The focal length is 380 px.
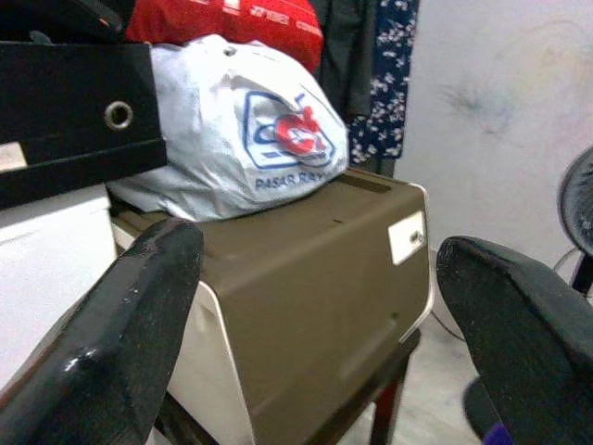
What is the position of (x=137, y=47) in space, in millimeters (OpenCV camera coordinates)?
(-150, -162, 348)

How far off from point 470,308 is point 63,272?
1.325ft

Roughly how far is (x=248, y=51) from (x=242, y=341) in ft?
1.26

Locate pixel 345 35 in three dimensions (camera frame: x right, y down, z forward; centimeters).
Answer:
(12.7, -51.7, 104.3)

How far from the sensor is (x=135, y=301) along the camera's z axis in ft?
0.20

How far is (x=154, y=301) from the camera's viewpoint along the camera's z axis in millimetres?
68

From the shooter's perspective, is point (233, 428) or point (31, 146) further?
point (233, 428)

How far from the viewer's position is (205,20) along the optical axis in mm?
495

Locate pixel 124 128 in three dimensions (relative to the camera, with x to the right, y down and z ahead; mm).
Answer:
(-168, -90, 362)

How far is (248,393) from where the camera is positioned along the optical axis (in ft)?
1.17

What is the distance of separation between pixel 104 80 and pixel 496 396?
0.37 metres

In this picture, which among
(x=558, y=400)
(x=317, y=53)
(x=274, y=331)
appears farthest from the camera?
(x=317, y=53)

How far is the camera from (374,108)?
1.32m

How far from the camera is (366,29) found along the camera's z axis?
1.03 meters

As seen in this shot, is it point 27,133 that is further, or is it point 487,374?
point 27,133

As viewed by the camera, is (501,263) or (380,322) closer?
(501,263)

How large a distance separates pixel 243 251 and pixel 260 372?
118 mm

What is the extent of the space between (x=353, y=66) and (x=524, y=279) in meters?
1.10

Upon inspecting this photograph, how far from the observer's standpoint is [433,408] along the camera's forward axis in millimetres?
1030

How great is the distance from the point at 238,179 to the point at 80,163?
168 millimetres

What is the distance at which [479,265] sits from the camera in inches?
3.33

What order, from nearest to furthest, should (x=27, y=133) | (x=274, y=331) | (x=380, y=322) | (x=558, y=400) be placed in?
1. (x=558, y=400)
2. (x=27, y=133)
3. (x=274, y=331)
4. (x=380, y=322)

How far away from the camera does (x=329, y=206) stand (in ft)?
1.65
